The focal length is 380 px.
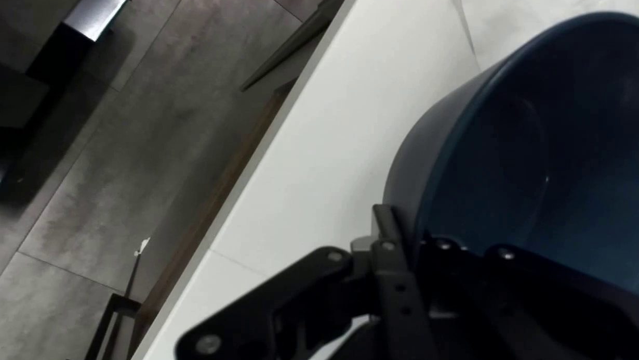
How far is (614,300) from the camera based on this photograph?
97mm

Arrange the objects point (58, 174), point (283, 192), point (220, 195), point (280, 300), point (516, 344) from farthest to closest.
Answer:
point (58, 174) → point (220, 195) → point (283, 192) → point (280, 300) → point (516, 344)

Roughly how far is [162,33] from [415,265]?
42.50 inches

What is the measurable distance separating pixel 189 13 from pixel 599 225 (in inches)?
42.53

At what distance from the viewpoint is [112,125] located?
1.002 metres

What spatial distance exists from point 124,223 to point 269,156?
91.7cm

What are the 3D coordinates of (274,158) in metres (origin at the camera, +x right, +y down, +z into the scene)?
(-0.033, -0.016, 0.276)

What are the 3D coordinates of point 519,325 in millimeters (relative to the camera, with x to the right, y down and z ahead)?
(43, 32, 82)

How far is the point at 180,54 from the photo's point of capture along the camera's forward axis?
1038 mm

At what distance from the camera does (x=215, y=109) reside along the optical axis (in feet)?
3.548

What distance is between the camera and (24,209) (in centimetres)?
95.5

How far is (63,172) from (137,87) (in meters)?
0.283

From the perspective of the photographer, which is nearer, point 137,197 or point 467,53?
point 467,53

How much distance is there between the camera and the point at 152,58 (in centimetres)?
101.6

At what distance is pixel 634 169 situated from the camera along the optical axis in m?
0.192

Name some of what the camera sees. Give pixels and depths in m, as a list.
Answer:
- blue bowl (542, 149): 0.214 m
- counter (329, 158): 0.287 m

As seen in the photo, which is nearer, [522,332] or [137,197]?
[522,332]

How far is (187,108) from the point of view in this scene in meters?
1.058
